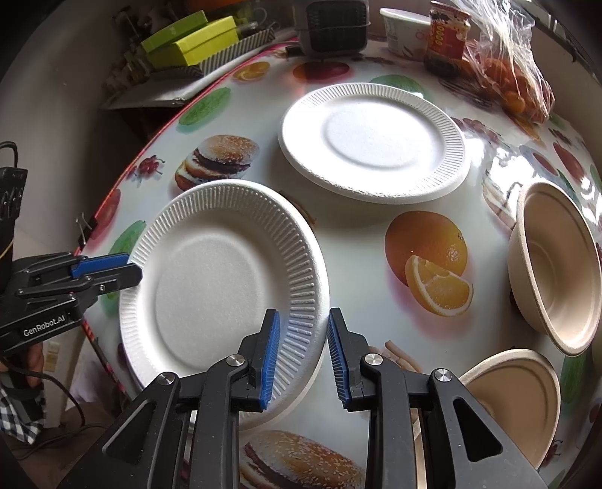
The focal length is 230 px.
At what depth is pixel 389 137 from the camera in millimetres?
181

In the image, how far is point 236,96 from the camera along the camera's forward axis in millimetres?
260

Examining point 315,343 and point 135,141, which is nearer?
point 315,343

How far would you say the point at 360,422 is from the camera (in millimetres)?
113

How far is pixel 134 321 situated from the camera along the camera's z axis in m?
0.145

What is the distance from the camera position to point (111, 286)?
0.413ft

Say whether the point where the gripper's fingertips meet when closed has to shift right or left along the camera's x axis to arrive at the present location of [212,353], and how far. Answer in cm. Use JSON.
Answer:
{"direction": "left", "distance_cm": 5.9}

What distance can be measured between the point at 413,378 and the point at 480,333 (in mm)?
94

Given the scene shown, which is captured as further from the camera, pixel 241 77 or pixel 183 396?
pixel 241 77

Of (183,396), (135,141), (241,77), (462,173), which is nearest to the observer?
(183,396)

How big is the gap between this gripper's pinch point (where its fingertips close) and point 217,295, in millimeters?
60

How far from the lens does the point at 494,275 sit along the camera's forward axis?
0.128 meters

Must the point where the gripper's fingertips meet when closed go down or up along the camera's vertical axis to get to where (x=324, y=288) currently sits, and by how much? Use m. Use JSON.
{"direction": "up", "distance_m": 0.019}

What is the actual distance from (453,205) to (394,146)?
0.237 ft

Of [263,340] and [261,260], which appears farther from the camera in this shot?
[261,260]

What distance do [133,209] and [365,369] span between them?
0.278 meters

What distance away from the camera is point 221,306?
0.471 ft

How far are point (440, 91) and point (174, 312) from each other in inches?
15.44

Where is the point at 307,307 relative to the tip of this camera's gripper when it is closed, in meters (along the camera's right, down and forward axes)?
(0.002, -0.009, -0.010)

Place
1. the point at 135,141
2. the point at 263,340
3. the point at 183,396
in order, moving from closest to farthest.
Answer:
the point at 183,396 → the point at 263,340 → the point at 135,141

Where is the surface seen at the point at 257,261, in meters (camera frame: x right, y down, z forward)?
(-0.027, 0.004, 0.147)

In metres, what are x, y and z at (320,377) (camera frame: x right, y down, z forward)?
(0.012, 0.075, 0.128)

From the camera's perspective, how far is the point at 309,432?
4.54 inches

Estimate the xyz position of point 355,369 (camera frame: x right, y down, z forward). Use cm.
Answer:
(2.0, 4.1, 7.4)

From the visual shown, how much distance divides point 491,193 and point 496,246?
5.4 cm

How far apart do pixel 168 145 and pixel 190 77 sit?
0.901 feet

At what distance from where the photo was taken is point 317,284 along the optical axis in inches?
4.68
